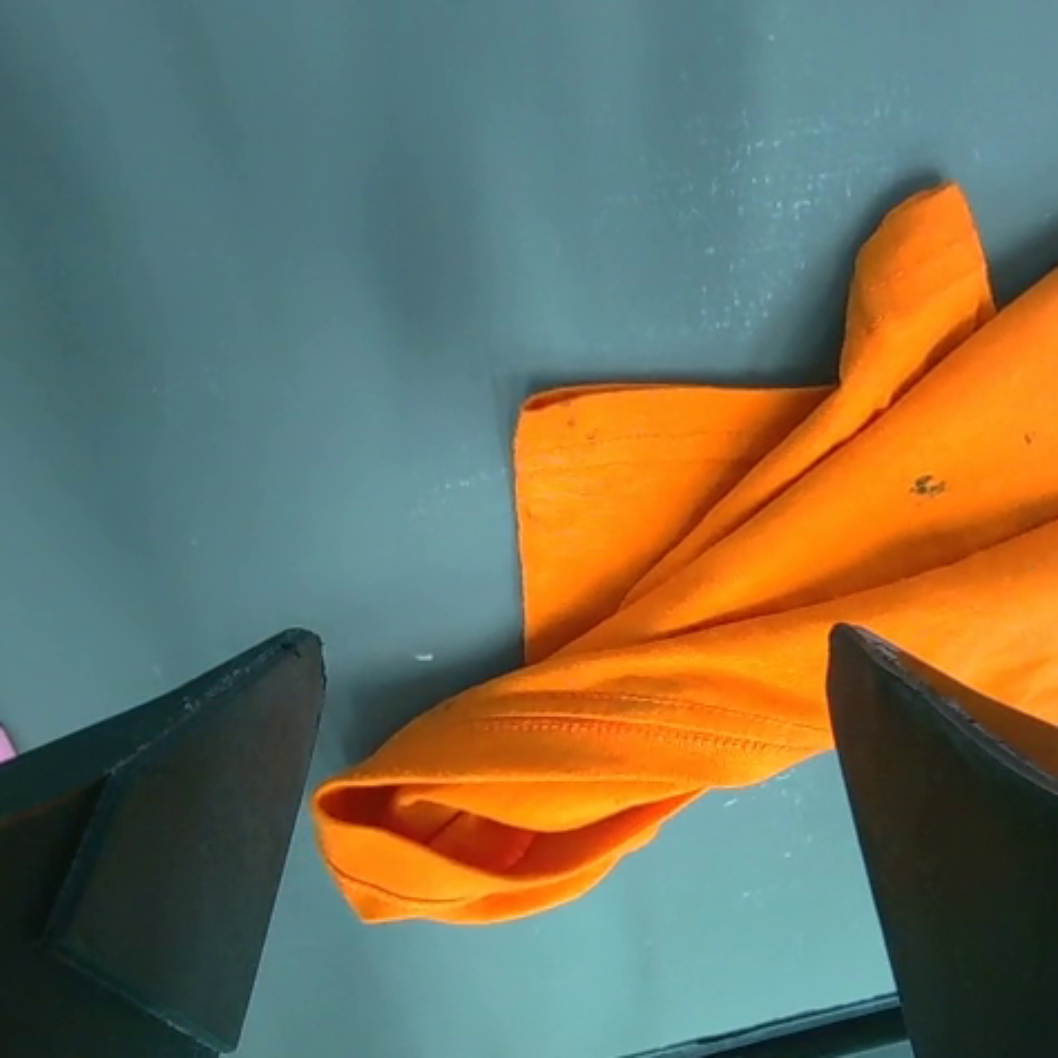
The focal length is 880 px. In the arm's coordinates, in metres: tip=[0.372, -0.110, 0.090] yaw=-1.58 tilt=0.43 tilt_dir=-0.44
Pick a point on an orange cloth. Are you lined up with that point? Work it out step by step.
Orange cloth: at (1023, 492)
Spot straight below the gripper: (519, 483)
Offset right in the image ≈ 0.119 m
Offset up in the image ≈ -0.003 m
Image right, in the arm's axes = (cos(yaw), sin(yaw)) = (cos(-1.58), sin(-1.58)) = (-0.009, -1.000)
Image up, in the arm's axes = (-sin(yaw), cos(yaw)) = (1.000, -0.009)
Move = offset right * image right + offset up * image up = 0.119 * (-0.009, -1.000) + (-0.003) * (1.000, -0.009) = (-0.004, -0.119) m
Goal = tip + move = (0.372, -0.110) + (-0.004, -0.119) = (0.368, -0.229) m
Distance to move = sqrt((-0.004)^2 + (-0.119)^2) = 0.119 m
Lined up (within 0.02 m)? 0.119 >= 0.02, so no
